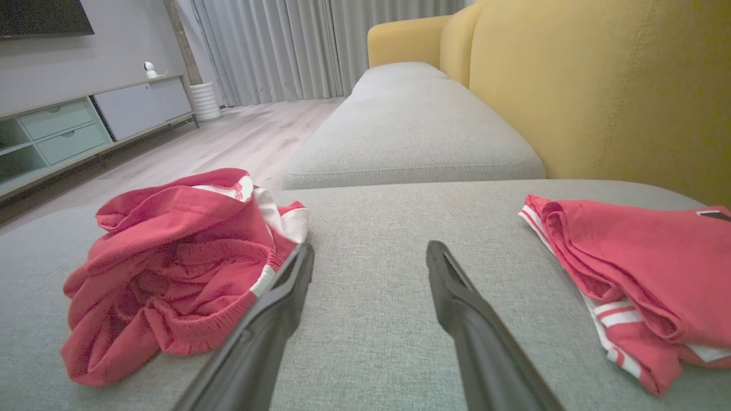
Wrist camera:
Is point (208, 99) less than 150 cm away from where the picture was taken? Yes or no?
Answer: no
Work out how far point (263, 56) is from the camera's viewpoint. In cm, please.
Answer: 332.7 cm
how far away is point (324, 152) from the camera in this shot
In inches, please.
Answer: 24.5 in
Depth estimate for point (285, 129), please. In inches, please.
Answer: 92.3 in
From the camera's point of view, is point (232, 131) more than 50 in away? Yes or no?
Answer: yes
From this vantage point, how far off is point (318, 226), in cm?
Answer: 30.8 cm
